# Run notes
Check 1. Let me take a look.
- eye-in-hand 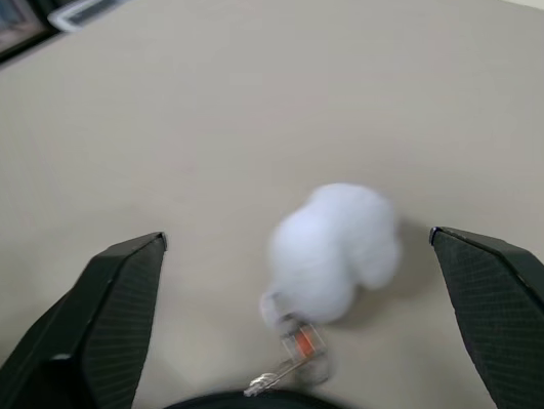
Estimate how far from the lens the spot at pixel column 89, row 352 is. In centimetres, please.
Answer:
6.0
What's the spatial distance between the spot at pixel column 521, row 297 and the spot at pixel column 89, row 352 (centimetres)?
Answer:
7.2
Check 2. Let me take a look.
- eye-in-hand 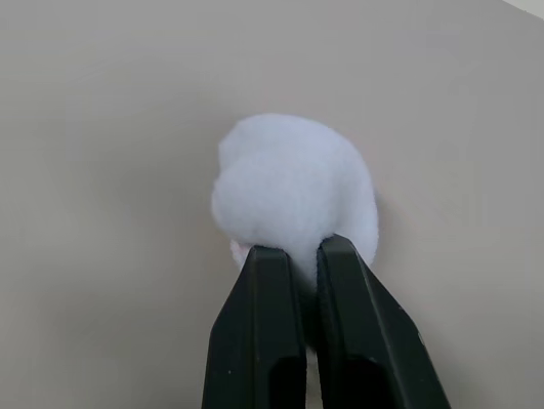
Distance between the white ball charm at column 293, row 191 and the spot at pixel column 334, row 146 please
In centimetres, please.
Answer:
3.0
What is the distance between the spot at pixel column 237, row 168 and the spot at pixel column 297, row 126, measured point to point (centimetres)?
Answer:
2.8
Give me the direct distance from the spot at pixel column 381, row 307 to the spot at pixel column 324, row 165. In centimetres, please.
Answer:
3.7
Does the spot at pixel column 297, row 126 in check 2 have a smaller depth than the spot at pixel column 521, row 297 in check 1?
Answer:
no
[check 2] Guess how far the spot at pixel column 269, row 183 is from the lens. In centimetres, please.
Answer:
8.3
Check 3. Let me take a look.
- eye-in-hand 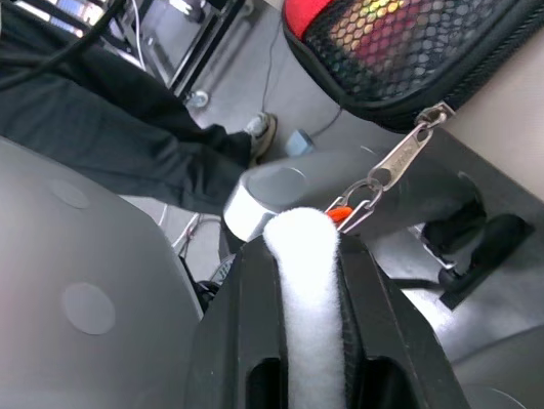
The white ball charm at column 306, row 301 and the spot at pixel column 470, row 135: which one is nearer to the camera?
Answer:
white ball charm at column 306, row 301
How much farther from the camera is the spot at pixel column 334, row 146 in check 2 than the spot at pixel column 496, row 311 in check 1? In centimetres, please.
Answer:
2.8
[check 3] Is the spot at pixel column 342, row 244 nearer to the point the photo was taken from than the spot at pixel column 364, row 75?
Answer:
yes
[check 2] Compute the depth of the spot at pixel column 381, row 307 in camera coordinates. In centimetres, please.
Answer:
6.7
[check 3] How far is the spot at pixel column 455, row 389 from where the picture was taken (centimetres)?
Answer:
5.8
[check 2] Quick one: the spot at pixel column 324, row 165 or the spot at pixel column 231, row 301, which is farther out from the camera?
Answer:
spot at pixel column 324, row 165
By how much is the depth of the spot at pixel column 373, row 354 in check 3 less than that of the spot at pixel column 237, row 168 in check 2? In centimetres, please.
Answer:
3.1
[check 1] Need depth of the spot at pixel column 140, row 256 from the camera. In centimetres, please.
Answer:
8.4
